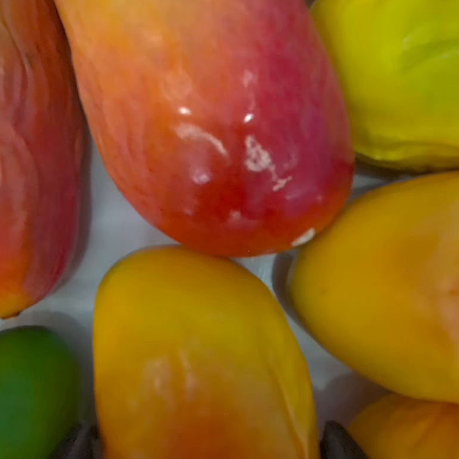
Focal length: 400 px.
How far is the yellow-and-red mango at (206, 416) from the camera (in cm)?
8.3
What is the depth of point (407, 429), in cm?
8.7
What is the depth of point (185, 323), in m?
0.08
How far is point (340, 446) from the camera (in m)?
0.08
